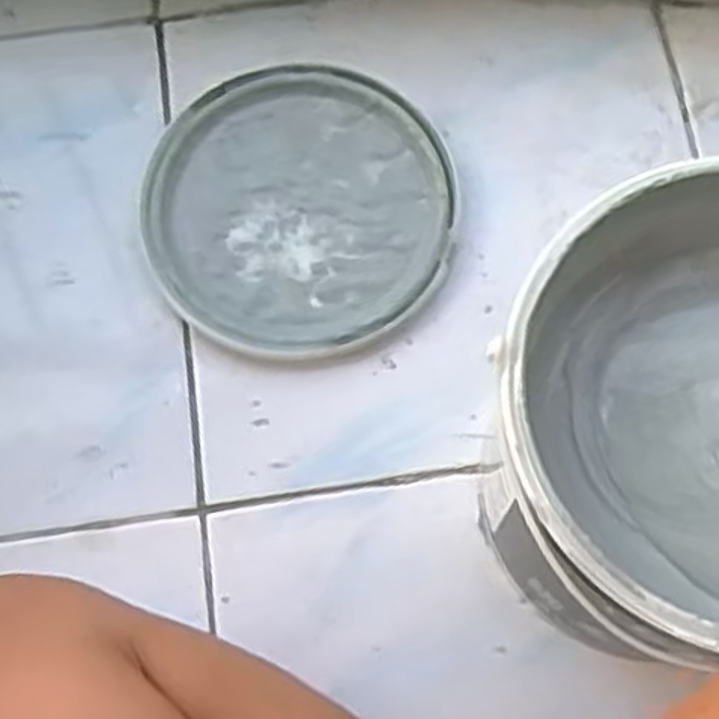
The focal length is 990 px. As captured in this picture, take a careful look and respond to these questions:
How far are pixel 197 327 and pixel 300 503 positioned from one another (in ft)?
0.372

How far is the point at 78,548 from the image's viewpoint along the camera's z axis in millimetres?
499

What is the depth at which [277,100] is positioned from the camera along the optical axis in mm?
583

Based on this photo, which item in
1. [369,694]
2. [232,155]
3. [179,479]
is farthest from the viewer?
[232,155]

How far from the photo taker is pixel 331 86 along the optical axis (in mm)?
580

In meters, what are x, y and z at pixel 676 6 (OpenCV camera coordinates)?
(0.194, -0.216, 0.599)

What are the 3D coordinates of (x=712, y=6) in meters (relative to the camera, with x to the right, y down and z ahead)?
(0.216, -0.217, 0.600)

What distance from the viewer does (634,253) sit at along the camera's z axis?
15.26 inches

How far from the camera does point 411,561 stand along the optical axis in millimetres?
491

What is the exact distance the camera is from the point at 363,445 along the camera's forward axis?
52.6 centimetres

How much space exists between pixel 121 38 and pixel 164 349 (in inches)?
8.19

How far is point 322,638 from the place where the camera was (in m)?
0.481

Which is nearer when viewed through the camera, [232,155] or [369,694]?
[369,694]

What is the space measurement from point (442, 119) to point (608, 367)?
0.799 feet

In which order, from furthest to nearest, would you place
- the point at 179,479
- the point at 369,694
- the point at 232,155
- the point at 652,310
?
the point at 232,155 → the point at 179,479 → the point at 369,694 → the point at 652,310

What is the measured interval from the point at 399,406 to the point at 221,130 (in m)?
0.195

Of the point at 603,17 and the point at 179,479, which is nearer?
the point at 179,479

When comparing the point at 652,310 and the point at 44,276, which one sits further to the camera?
the point at 44,276

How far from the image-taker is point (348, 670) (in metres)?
0.477

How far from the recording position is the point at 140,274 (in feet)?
1.808

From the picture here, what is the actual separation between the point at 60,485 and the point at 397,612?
185mm

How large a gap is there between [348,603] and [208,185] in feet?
0.814

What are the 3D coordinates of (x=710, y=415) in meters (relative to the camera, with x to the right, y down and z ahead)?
(0.133, 0.021, 0.370)
